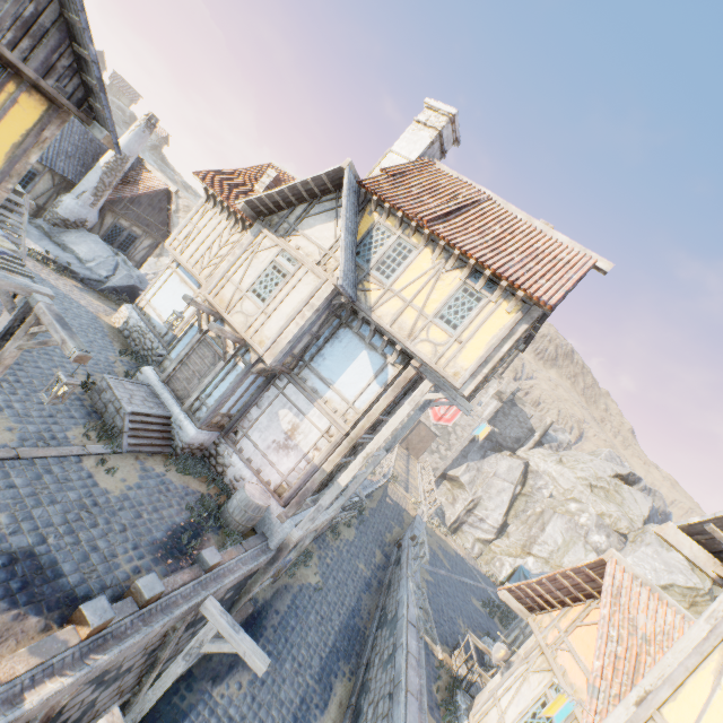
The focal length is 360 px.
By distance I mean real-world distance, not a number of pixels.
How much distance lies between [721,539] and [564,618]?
6049 mm

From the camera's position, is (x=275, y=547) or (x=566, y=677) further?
(x=275, y=547)

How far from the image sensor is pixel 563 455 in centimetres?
4350

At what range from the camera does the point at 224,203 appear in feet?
46.8

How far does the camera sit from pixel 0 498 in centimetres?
634

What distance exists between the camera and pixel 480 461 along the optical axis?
144 ft

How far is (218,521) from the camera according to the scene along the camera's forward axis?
9.68 meters

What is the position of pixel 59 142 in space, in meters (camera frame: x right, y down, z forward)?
(-14.24, -10.30, 17.03)

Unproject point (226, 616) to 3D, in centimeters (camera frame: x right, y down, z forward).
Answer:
(-278, 525, 746)

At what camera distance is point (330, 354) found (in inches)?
447

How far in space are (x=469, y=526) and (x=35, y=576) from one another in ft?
133

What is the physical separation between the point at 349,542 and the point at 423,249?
14.4 meters

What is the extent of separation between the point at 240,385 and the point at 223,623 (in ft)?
19.6

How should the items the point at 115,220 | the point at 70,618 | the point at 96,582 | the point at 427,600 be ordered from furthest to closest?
1. the point at 115,220
2. the point at 427,600
3. the point at 96,582
4. the point at 70,618

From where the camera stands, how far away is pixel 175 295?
49.1 feet

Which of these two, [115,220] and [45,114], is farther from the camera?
[115,220]

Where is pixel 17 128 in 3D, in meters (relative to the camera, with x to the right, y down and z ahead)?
(-7.03, -4.77, 7.39)

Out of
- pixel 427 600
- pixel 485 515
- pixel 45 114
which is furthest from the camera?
pixel 485 515

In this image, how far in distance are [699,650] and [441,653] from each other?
9681 millimetres

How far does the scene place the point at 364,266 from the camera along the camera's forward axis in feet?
35.9

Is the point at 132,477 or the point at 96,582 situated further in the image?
the point at 132,477

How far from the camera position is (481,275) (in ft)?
32.7

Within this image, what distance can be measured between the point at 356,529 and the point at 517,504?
28816 millimetres
